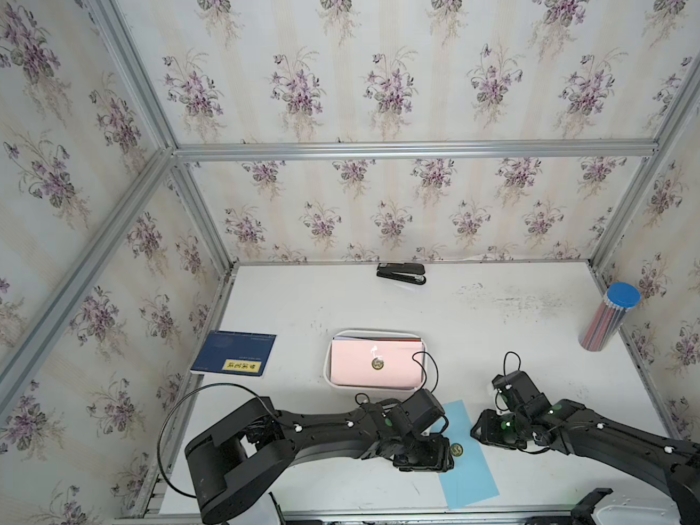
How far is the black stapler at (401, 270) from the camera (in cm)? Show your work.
True size ≈ 15.0 cm
Endpoints: (377, 265), (425, 274)
Apparent size = sqrt((425 - 377)^2 + (274 - 265)^2) = 49 px
Focal length ≈ 390 px
Distance = focal length * true size / apparent size = 390 * 15.0 / 49 = 119.4 cm
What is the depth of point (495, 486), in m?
0.819
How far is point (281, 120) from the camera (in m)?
0.932
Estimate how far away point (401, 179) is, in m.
1.057
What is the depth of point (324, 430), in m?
0.525
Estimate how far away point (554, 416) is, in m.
0.642
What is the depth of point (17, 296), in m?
0.594
